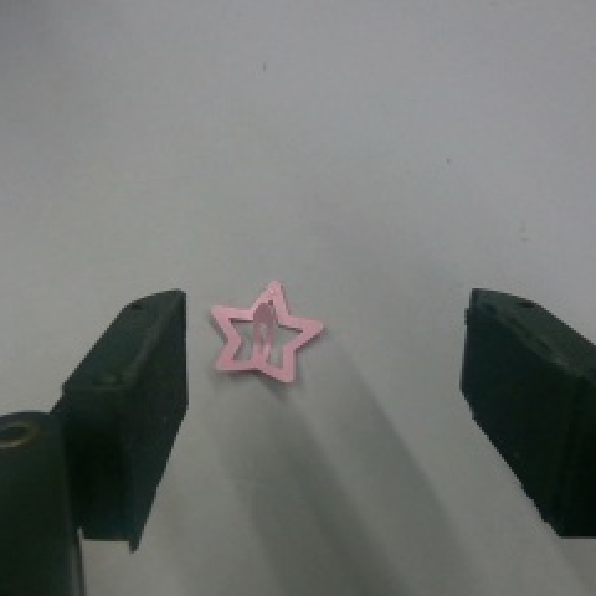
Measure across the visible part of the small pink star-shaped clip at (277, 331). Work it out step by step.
Real span ≈ 2.5 cm
Endpoints: (222, 331), (321, 331)
Span in the image = 321 − 222 = 99 px
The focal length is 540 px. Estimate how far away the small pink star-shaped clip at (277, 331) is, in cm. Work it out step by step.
Depth = focal length × real span / span in the image = 540 × 2.5 / 99 = 13.6 cm
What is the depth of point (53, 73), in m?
0.18
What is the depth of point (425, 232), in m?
0.15
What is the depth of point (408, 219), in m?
0.15
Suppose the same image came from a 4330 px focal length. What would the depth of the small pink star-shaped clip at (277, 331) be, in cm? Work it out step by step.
Depth = focal length × real span / span in the image = 4330 × 2.5 / 99 = 109.3 cm
